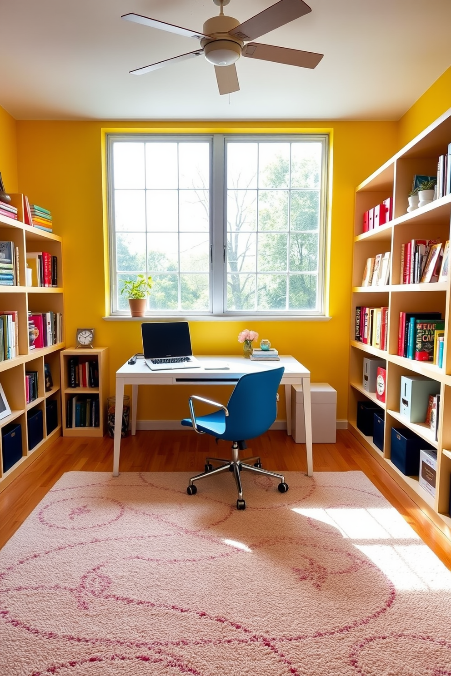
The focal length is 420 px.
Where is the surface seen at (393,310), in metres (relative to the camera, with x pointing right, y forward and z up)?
(1.17, 2.94, 0.19)

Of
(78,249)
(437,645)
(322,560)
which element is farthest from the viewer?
(78,249)

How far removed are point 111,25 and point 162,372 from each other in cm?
210

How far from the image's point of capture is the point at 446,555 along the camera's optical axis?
2057 millimetres

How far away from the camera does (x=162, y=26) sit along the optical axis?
1899mm

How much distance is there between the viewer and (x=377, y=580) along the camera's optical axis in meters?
1.88

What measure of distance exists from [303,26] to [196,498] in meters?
2.86

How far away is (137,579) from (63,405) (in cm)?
221

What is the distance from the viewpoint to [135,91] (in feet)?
10.6

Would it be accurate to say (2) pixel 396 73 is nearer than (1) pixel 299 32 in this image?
No

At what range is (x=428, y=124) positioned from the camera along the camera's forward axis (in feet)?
10.3

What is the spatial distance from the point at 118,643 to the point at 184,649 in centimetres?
24

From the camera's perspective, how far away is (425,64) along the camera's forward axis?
2.81 meters

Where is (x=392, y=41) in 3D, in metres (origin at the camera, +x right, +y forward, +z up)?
(1.01, 2.57, 1.80)

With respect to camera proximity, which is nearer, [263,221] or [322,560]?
[322,560]

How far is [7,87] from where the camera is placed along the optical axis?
3150mm

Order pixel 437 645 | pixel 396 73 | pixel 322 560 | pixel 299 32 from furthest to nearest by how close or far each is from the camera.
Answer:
pixel 396 73 > pixel 299 32 > pixel 322 560 > pixel 437 645

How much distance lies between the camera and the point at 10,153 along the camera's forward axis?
3.66 metres

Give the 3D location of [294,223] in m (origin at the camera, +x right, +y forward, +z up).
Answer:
(0.65, 3.98, 1.07)

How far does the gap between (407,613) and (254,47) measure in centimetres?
263

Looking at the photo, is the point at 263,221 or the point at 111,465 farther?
the point at 263,221

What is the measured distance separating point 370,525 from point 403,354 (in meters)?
1.14

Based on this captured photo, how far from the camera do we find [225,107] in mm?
3512
